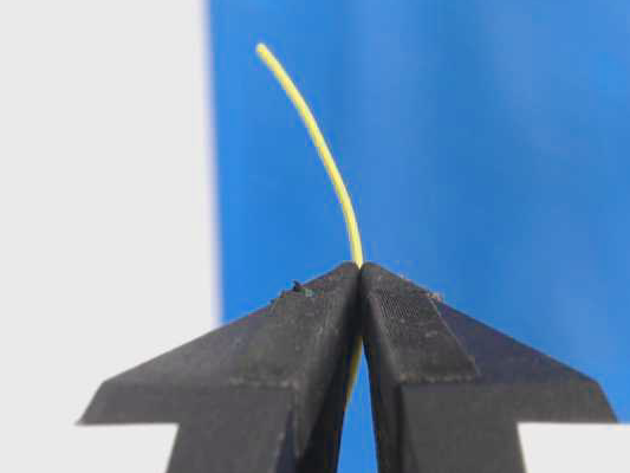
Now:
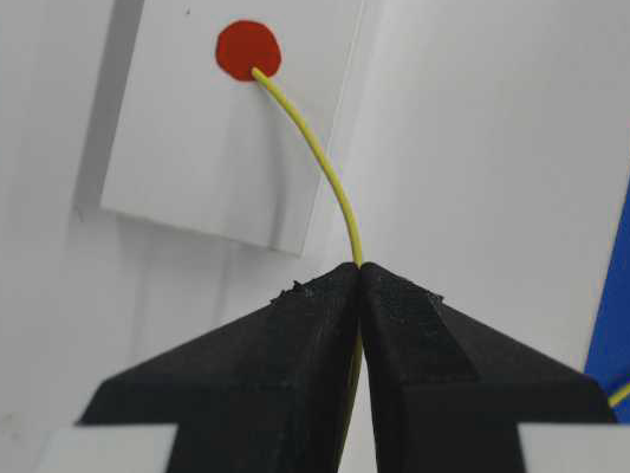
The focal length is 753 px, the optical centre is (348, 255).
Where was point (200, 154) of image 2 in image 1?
out of view
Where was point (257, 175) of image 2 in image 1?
out of view
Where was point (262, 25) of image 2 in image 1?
out of view
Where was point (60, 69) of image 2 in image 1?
out of view
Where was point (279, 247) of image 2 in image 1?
out of view
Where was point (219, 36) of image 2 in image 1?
out of view
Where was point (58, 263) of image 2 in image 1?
out of view
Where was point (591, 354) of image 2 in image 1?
hidden
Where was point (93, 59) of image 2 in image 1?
out of view
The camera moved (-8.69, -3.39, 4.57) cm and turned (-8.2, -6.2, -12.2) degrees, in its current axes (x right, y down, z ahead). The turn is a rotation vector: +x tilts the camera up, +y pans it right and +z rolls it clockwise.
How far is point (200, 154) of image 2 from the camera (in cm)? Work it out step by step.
Match in image 1: out of view, so can't triangulate
Estimated depth ≈ 20.0 cm
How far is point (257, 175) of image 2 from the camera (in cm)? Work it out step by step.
Match in image 1: out of view, so can't triangulate
Estimated depth ≈ 20.1 cm
